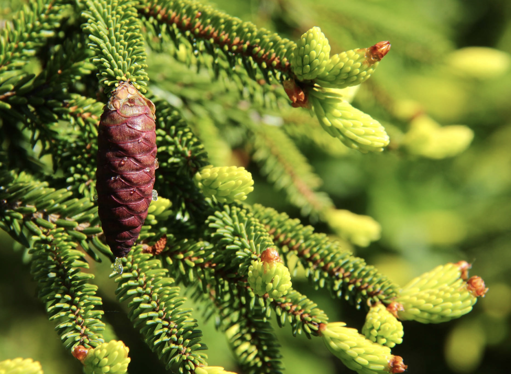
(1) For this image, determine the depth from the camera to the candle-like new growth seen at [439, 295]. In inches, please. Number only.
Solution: 7.3
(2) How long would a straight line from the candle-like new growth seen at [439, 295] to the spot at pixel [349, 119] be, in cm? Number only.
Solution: 7.2
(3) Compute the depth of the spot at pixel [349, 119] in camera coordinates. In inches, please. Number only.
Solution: 7.0
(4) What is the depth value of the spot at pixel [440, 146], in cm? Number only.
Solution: 24.6
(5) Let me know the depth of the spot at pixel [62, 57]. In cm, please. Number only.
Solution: 19.8
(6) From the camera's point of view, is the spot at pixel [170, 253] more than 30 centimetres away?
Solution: No.
